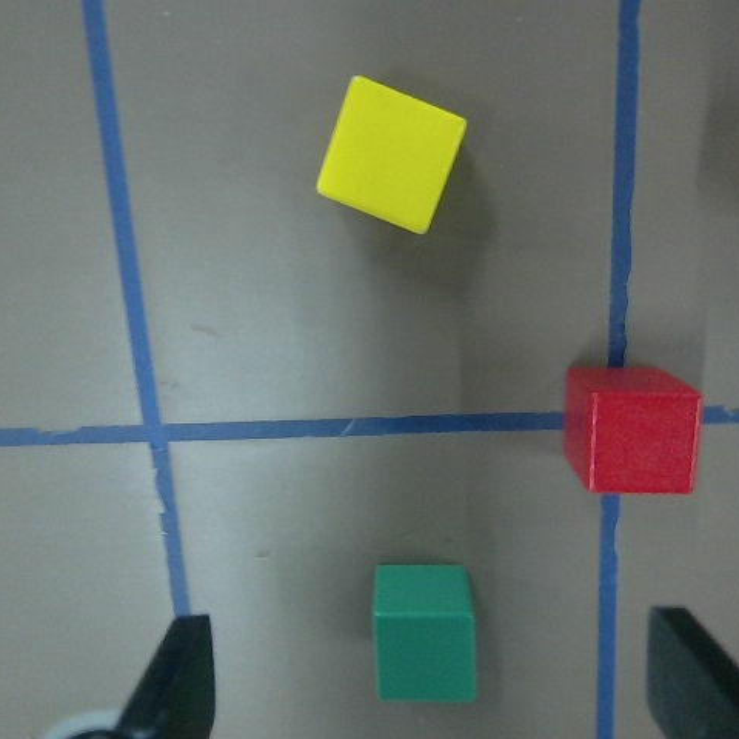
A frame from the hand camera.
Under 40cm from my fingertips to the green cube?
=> yep
